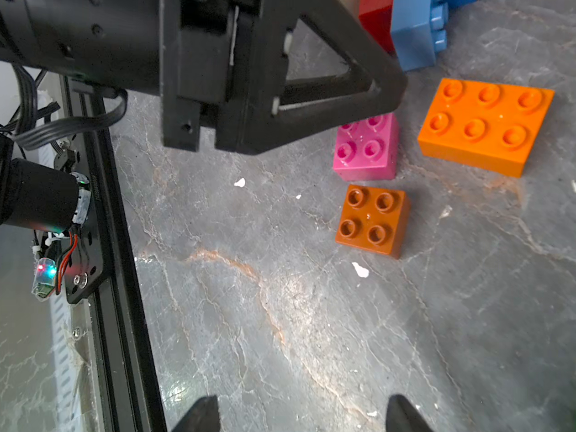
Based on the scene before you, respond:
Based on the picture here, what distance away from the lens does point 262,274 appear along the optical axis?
212 millimetres

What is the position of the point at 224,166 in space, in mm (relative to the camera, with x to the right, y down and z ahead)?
(-51, -37, 257)

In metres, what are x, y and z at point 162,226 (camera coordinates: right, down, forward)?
(-0.113, 0.010, 0.284)

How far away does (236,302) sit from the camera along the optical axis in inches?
8.63

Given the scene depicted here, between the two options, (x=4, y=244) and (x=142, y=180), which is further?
(x=4, y=244)

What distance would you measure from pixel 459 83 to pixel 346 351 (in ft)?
0.47

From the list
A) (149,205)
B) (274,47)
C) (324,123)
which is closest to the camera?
(274,47)

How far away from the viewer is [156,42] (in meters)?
0.12

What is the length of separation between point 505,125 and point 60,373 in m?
0.42

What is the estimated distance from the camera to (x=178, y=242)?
0.878ft

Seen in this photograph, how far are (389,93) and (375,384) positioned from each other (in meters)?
0.14

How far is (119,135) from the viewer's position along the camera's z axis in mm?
361

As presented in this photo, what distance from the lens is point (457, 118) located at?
0.488 ft

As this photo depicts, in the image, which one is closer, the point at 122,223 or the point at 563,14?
the point at 563,14

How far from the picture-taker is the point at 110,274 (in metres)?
0.31

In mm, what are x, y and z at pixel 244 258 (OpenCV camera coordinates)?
(-32, 30, 224)

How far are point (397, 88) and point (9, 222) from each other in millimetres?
363

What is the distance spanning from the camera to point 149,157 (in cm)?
31.9

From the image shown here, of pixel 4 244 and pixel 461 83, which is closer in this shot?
pixel 461 83

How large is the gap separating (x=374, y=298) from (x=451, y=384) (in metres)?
0.05

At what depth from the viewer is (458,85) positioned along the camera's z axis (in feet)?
0.49

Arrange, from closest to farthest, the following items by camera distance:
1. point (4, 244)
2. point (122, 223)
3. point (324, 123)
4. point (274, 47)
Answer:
point (274, 47)
point (324, 123)
point (122, 223)
point (4, 244)

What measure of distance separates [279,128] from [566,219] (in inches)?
5.21
